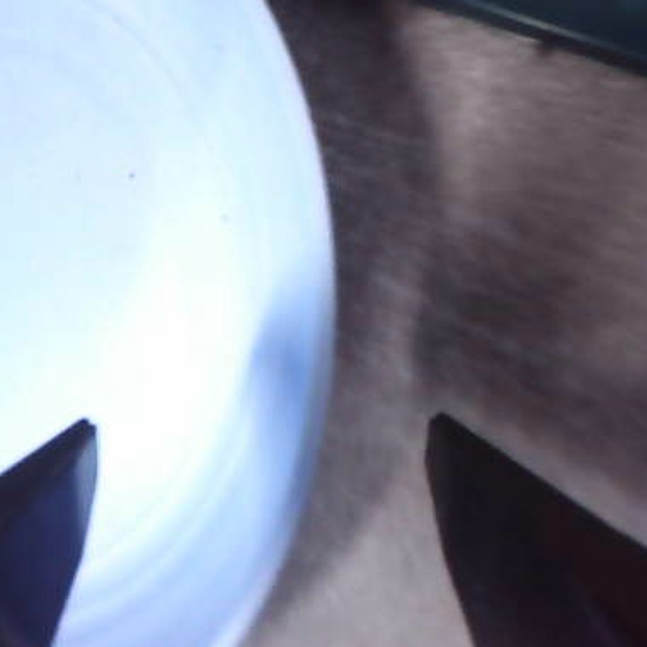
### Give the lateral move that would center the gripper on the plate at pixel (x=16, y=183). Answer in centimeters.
left 5.5

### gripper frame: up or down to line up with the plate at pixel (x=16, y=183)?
up

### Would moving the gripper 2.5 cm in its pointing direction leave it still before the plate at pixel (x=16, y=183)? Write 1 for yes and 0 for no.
1

